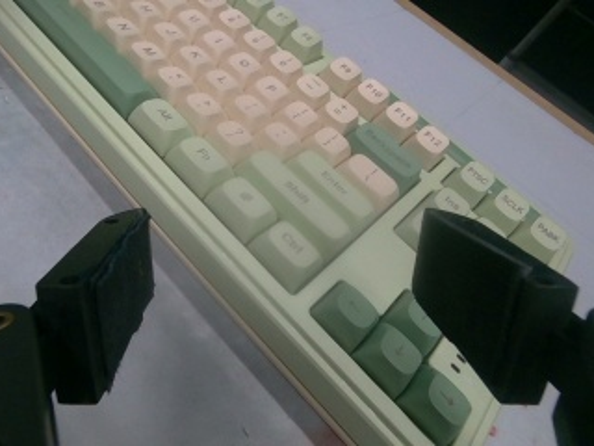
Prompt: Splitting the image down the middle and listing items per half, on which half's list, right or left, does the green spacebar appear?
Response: left

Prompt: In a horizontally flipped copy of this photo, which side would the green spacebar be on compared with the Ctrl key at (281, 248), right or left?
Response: right

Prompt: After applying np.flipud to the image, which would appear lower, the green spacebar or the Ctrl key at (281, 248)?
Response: the green spacebar

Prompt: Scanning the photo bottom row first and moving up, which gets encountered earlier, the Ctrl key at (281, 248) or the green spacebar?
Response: the Ctrl key

